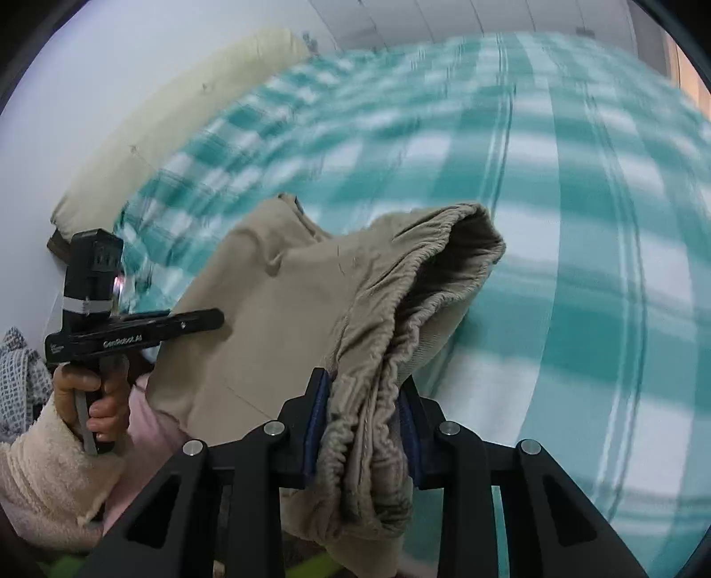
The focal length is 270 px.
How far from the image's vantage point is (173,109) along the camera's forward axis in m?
0.701

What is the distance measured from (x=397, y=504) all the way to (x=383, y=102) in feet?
2.586

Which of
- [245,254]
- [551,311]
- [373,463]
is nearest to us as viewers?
[373,463]

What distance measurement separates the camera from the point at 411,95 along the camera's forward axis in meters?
0.537

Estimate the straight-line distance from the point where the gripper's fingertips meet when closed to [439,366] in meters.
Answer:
0.110

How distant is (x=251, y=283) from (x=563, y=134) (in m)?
0.483

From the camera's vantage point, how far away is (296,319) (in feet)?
0.720

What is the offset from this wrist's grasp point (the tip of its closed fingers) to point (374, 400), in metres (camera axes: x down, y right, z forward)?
(-0.002, 0.004, -0.034)

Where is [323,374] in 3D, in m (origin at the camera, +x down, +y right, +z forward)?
(0.028, -0.014, 0.106)

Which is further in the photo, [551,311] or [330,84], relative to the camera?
[330,84]

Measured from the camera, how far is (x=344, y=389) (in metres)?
0.097

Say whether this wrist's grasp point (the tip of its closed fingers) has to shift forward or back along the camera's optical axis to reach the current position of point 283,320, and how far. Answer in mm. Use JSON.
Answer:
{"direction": "forward", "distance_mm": 96}

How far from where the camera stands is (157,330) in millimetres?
156

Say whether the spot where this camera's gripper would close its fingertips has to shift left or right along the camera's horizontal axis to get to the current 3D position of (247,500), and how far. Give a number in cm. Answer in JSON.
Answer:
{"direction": "left", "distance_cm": 2.8}

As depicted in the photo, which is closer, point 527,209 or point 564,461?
point 564,461

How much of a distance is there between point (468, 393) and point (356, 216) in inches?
11.20

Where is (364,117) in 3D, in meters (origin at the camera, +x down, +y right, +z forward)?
(-0.462, 0.012, 0.556)

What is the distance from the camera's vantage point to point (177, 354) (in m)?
0.202

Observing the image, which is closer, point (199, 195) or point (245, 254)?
point (245, 254)

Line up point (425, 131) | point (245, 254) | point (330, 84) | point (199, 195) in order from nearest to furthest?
point (245, 254) < point (425, 131) < point (199, 195) < point (330, 84)

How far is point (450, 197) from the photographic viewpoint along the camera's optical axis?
12.29 inches

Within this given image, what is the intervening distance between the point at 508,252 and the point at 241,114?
0.963m

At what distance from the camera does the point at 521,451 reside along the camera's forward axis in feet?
0.204

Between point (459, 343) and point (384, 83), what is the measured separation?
901 mm

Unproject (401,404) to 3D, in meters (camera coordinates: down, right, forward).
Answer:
(0.037, 0.015, 0.095)

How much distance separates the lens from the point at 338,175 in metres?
0.456

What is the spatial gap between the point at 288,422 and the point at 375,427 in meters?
0.030
